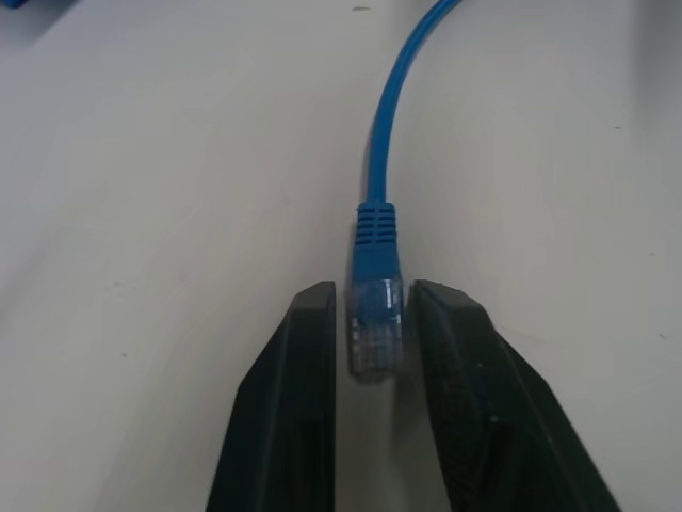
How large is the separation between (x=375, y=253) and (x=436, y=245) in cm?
1.8

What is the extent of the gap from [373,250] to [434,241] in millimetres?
18

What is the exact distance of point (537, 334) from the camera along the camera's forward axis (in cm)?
9.6

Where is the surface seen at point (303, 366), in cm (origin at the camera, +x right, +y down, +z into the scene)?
(-0.6, 1.8, 6.9)

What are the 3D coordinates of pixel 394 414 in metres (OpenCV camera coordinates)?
(0.011, 0.033, 0.089)

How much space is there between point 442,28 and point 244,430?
14.4 centimetres

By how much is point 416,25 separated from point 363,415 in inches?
5.25

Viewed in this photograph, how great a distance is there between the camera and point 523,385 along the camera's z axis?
0.065 metres

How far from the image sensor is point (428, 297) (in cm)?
8.4

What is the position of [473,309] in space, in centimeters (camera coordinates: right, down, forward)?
(2.4, 1.0, 7.7)

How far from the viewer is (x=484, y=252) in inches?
4.17

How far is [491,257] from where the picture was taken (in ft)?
0.346

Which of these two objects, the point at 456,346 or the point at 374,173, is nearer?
the point at 456,346

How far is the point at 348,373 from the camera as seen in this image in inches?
3.69

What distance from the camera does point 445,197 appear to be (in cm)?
11.4

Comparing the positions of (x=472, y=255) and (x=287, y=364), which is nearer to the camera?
(x=287, y=364)

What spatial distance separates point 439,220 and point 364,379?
0.046m

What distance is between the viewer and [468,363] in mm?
66

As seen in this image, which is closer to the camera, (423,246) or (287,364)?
(287,364)

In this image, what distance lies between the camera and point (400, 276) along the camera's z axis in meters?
0.096

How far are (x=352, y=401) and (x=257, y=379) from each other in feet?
0.097
